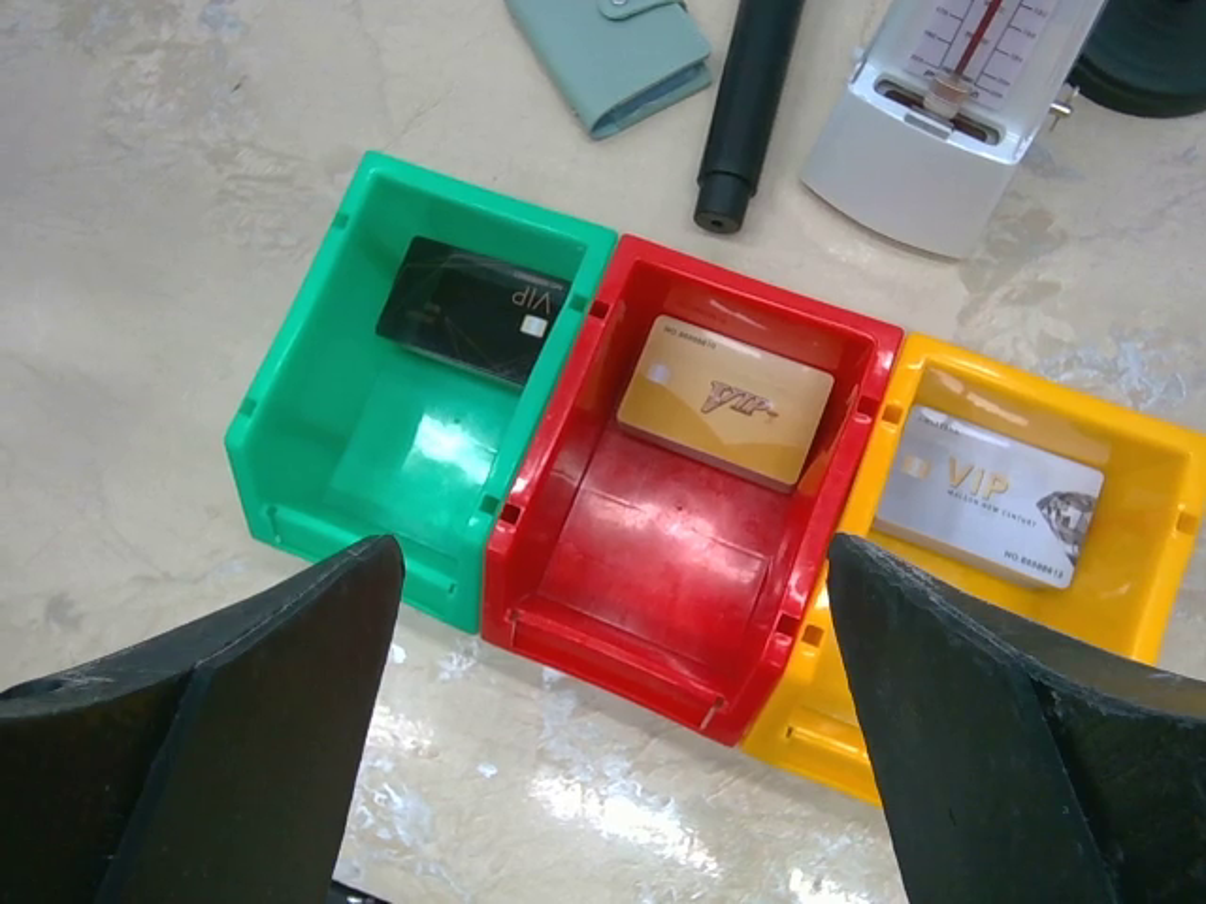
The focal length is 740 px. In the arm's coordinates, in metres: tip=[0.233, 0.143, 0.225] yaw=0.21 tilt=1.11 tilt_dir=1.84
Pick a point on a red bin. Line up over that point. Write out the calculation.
Red bin: at (651, 573)
Spot straight below the gripper: (662, 602)
Offset right in the image ≈ -0.005 m
Offset up in the image ≈ 0.014 m
Image right, in the arm's axes = (cos(yaw), sin(yaw)) = (cos(0.21), sin(0.21)) = (0.978, 0.208)
Image up, in the arm's axes = (-sin(yaw), cos(yaw)) = (-0.208, 0.978)
Move = offset right × image right + offset up × image up = -0.005 × (0.978, 0.208) + 0.014 × (-0.208, 0.978) = (-0.008, 0.013) m
Target = tip + move = (0.233, 0.143) + (-0.008, 0.013) = (0.225, 0.156) m
Length of the move = √((-0.008)² + 0.013²) = 0.015 m
Lined up before the move (within 0.02 m)? 0.015 < 0.02, so yes
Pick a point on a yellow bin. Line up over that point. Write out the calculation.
Yellow bin: at (1116, 607)
Spot straight below the gripper: (662, 602)
Offset right in the image ≈ 0.177 m
Offset up in the image ≈ -0.005 m
Image right, in the arm's axes = (cos(yaw), sin(yaw)) = (cos(0.21), sin(0.21)) = (0.978, 0.208)
Image up, in the arm's axes = (-sin(yaw), cos(yaw)) = (-0.208, 0.978)
Move = offset right × image right + offset up × image up = 0.177 × (0.978, 0.208) + (-0.005) × (-0.208, 0.978) = (0.174, 0.032) m
Target = tip + move = (0.233, 0.143) + (0.174, 0.032) = (0.407, 0.175) m
Length of the move = √(0.174² + 0.032²) = 0.177 m
Lined up before the move (within 0.02 m)? 0.177 ≥ 0.02, so no
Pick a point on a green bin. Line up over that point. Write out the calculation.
Green bin: at (358, 437)
Spot straight below the gripper: (662, 602)
Offset right in the image ≈ -0.155 m
Offset up in the image ≈ 0.083 m
Image right, in the arm's axes = (cos(yaw), sin(yaw)) = (cos(0.21), sin(0.21)) = (0.978, 0.208)
Image up, in the arm's axes = (-sin(yaw), cos(yaw)) = (-0.208, 0.978)
Move = offset right × image right + offset up × image up = -0.155 × (0.978, 0.208) + 0.083 × (-0.208, 0.978) = (-0.169, 0.049) m
Target = tip + move = (0.233, 0.143) + (-0.169, 0.049) = (0.064, 0.192) m
Length of the move = √((-0.169)² + 0.049²) = 0.176 m
Lined up before the move (within 0.02 m)? 0.176 ≥ 0.02, so no
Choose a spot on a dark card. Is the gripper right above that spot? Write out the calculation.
Dark card: at (479, 311)
Spot straight below the gripper: (662, 602)
Offset right in the image ≈ -0.085 m
Offset up in the image ≈ 0.136 m
Image right, in the arm's axes = (cos(yaw), sin(yaw)) = (cos(0.21), sin(0.21)) = (0.978, 0.208)
Image up, in the arm's axes = (-sin(yaw), cos(yaw)) = (-0.208, 0.978)
Move = offset right × image right + offset up × image up = -0.085 × (0.978, 0.208) + 0.136 × (-0.208, 0.978) = (-0.111, 0.115) m
Target = tip + move = (0.233, 0.143) + (-0.111, 0.115) = (0.122, 0.258) m
Length of the move = √((-0.111)² + 0.115²) = 0.160 m
Lined up (within 0.02 m)? 0.160 ≥ 0.02, so no
